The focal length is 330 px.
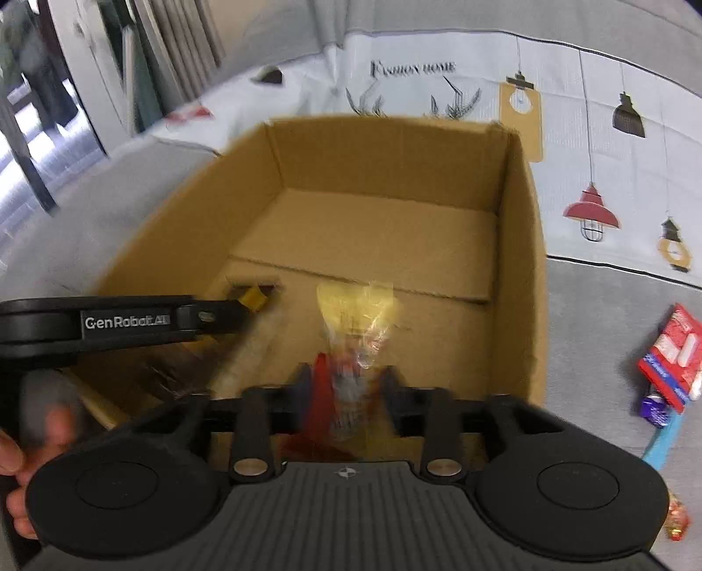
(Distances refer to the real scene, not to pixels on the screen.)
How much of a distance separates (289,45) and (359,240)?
43.2 centimetres

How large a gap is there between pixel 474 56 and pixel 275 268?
38.6 cm

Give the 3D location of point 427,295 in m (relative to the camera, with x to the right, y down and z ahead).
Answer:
(0.065, 0.000, 0.274)

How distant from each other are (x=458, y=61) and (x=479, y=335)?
369mm

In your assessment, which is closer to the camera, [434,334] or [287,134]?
[434,334]

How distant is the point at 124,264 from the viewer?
0.216 metres

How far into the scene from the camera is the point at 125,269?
0.218m

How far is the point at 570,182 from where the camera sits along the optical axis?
32.3 cm

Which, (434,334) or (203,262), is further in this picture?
(203,262)

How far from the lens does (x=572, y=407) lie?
0.686ft

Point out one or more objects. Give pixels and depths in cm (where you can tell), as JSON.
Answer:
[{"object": "printed white cover", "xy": [614, 176], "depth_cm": 29.7}, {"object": "grey sofa seat", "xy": [592, 308], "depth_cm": 26.1}, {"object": "blue strip", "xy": [663, 444]}, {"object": "red packet", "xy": [671, 356]}, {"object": "open cardboard box", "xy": [524, 246]}]

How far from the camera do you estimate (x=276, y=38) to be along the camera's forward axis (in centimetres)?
46.0

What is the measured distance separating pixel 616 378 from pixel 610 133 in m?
0.317

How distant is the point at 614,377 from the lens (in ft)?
0.694

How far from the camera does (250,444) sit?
64 millimetres

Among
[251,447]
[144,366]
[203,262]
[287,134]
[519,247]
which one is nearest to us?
[251,447]

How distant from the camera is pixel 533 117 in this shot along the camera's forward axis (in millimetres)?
330

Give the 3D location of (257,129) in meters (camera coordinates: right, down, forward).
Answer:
(-0.106, -0.189, 0.331)
